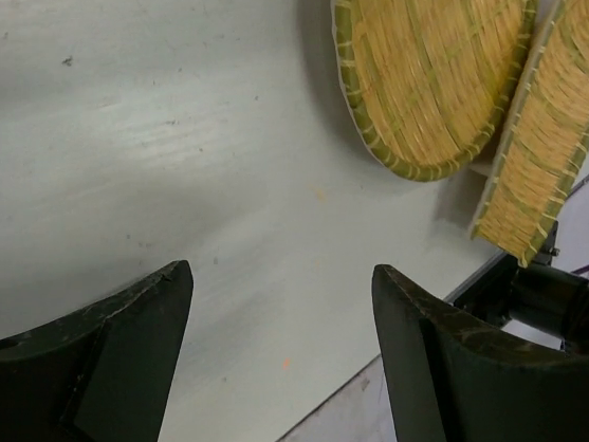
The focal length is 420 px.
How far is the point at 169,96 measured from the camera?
0.485ft

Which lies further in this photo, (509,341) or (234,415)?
(234,415)

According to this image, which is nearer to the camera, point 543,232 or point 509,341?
point 509,341

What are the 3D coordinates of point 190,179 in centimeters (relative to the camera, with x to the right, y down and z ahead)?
(-4.0, -1.6, 16.2)

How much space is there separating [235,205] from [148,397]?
0.293 feet

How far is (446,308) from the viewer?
10.0 centimetres

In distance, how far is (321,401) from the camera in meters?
0.267

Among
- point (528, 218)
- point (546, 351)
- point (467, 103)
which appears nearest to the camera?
point (546, 351)

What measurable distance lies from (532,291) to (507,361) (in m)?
0.377

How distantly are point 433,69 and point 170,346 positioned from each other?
0.196 meters

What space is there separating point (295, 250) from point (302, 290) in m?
0.026

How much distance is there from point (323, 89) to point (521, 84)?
14.6 cm

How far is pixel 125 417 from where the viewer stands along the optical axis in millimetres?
95

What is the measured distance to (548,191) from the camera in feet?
1.177

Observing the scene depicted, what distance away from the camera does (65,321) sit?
9.1 cm

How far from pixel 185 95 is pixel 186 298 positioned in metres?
0.073

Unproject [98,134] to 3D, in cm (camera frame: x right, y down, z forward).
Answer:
(-6.4, -2.8, 13.6)

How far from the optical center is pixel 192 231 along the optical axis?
0.555 feet

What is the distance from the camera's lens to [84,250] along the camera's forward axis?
0.469 feet

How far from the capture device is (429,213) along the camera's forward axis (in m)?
0.288

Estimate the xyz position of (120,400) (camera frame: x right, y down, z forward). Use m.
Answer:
(-0.039, 0.040, 0.092)

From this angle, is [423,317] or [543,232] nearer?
[423,317]

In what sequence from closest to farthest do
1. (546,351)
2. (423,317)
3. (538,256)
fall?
(546,351), (423,317), (538,256)
